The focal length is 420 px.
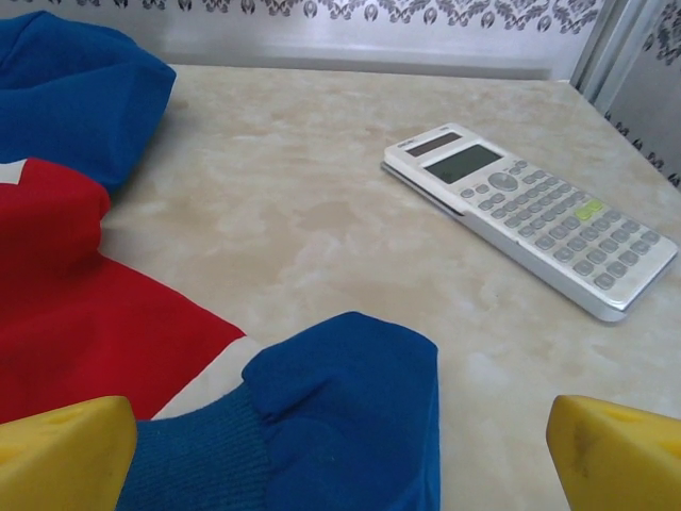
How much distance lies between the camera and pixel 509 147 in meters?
0.324

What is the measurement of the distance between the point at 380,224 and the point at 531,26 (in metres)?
0.327

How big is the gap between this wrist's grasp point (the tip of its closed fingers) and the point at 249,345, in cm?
9.3

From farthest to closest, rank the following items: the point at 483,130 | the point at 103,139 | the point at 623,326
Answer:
the point at 483,130 → the point at 103,139 → the point at 623,326

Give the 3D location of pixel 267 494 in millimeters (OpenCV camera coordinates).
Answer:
(-22, 71, 126)

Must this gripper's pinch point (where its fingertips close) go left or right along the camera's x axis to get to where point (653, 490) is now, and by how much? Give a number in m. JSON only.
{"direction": "right", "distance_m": 0.048}

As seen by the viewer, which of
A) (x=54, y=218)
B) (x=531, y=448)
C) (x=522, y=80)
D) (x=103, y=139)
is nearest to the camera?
(x=531, y=448)

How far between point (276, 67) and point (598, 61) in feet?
1.104

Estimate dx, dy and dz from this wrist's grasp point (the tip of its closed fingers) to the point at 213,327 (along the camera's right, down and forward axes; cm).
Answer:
(-5.5, -0.6, 8.7)

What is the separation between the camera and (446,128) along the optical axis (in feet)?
1.015

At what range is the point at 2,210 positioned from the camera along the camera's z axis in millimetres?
169

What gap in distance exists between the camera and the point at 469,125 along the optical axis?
34.5 cm

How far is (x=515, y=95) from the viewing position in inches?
15.53

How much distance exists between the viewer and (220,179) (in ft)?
0.884

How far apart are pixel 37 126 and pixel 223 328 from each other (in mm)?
175

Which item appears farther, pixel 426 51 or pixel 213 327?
pixel 426 51

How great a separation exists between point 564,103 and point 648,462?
0.402 m

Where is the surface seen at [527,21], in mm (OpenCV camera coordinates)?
(190, -242, 421)

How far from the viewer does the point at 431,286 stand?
0.710 ft

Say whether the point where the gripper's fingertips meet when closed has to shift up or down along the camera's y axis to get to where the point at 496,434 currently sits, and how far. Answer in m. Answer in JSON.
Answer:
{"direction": "down", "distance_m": 0.034}

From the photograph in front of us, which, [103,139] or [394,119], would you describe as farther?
[394,119]

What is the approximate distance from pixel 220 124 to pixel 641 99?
0.398m

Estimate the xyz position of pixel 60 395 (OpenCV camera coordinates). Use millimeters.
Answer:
(-106, 51, 156)

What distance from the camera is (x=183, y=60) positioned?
428 mm

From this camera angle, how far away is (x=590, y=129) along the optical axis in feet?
1.164

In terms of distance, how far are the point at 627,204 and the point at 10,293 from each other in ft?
1.165

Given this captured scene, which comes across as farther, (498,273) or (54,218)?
(498,273)
